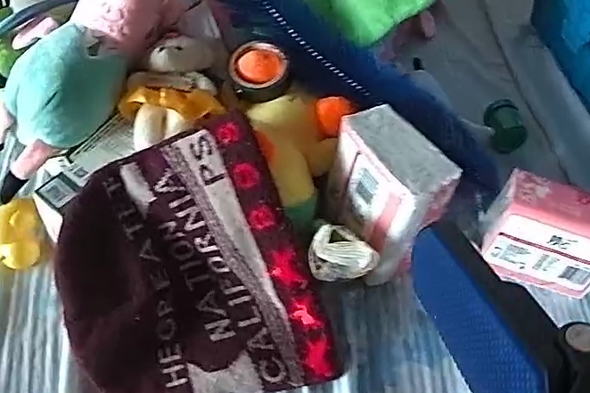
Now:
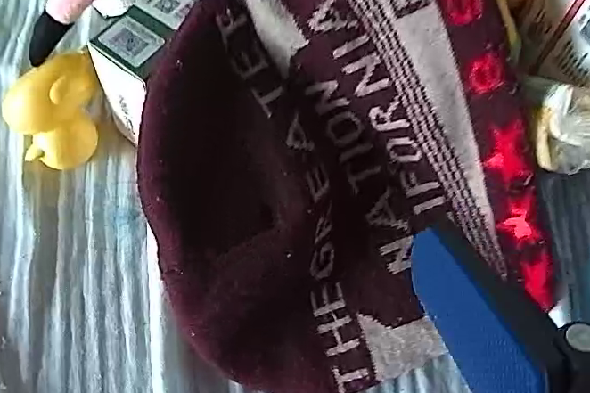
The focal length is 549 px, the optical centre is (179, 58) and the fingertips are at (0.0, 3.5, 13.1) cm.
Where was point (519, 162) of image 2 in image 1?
[294, 274]
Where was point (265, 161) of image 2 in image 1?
[127, 266]
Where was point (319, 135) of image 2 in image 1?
[165, 253]
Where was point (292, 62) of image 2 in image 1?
[147, 210]
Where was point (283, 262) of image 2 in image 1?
[133, 322]
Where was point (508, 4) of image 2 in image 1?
[309, 173]
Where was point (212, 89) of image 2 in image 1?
[99, 223]
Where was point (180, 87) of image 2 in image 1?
[79, 221]
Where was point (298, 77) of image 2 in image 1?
[151, 218]
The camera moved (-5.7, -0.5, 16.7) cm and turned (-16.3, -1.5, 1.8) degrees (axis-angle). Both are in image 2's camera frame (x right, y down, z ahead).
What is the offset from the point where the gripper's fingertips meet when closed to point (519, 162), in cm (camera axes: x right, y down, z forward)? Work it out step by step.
In image 1: (294, 274)
Lens distortion: too large to triangulate
Depth ≈ 20.1 cm
Right of the camera ≈ 14.6 cm
Down from the camera ≈ 4.5 cm
Offset = (right, down, depth) - fingertips = (14.6, 4.5, 20.1) - (0.0, 3.5, 13.1) = (14.6, 1.0, 7.0) cm
Would the fingertips close on that exact spot? no
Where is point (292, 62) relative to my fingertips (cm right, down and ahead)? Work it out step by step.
In image 1: (147, 210)
Lens distortion: small
Corrected for the turn = (147, 210) rotated by (16.3, 1.5, -1.8) degrees = (165, 51)
Disparity in x = 165 - 292 = -127 px
Pixels from centre = 165 - 179 = -14 px
Depth = (focal length · move right - pixels from centre · move ahead) / disparity = (549 · (-5.7) - (-14) · 16.7) / (-127) = (-3129.3 - (-233.8)) / (-127) = -2895.5 / (-127) = 22.8 cm
Right of the camera = (x - centre x) · depth / focal length = (292 - 179) · 22.8 / 549 = 4.7 cm
Down from the camera = (y - centre y) · depth / focal length = (62 - 58) · 22.8 / 549 = 0.2 cm
Offset = (right, down, depth) - fingertips = (4.7, 0.2, 22.8) - (0.0, 3.5, 13.1) = (4.7, -3.3, 9.7) cm
Would the fingertips close on that exact spot? no
